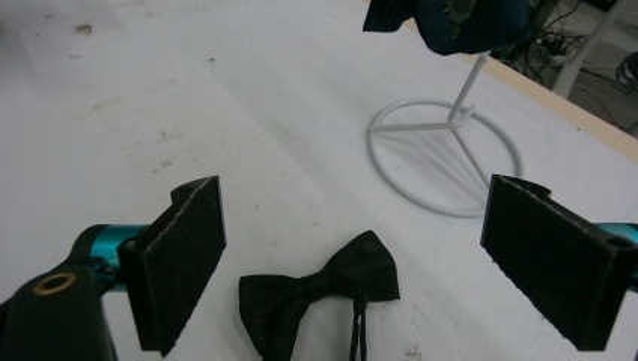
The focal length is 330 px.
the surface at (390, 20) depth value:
0.20 meters.
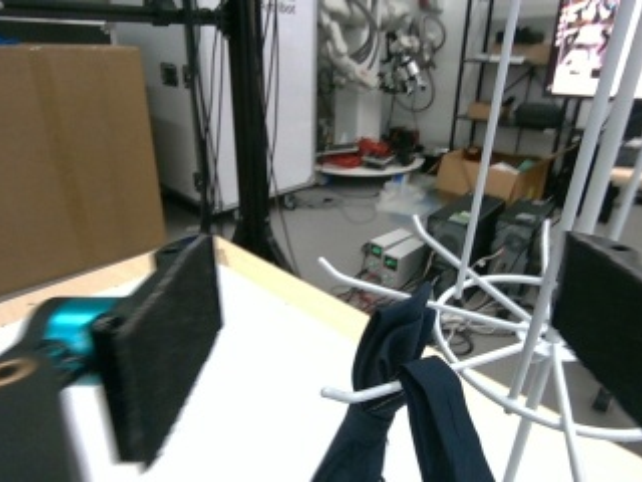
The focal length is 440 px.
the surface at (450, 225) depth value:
1.56 meters.
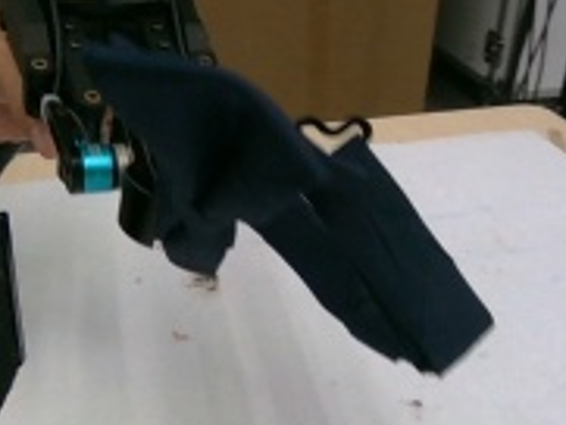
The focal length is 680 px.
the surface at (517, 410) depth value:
0.35 meters.
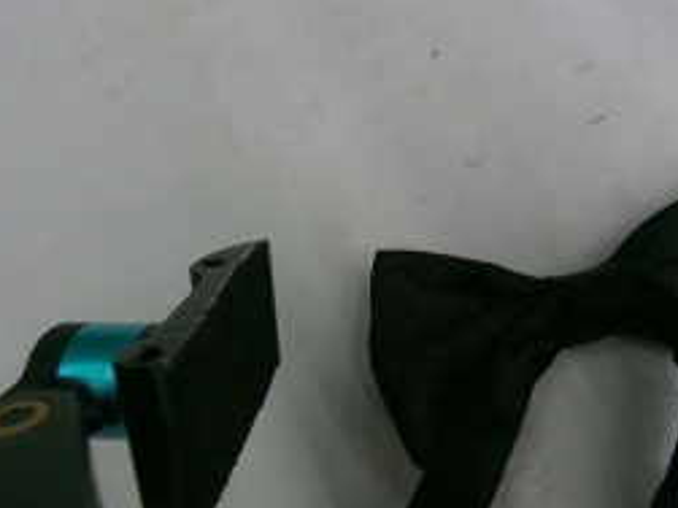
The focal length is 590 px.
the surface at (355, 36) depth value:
0.16 meters.
